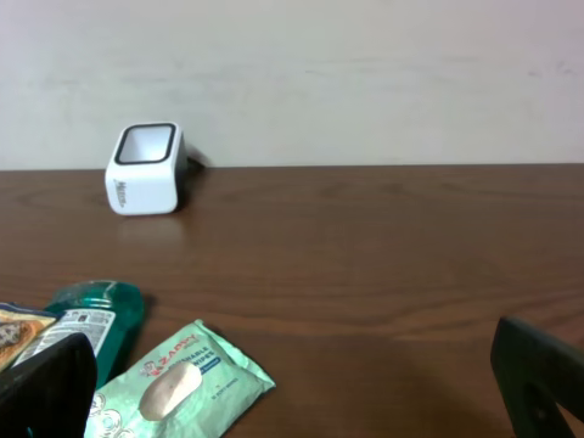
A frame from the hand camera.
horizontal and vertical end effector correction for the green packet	left 6 centimetres, down 13 centimetres
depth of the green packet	24 centimetres
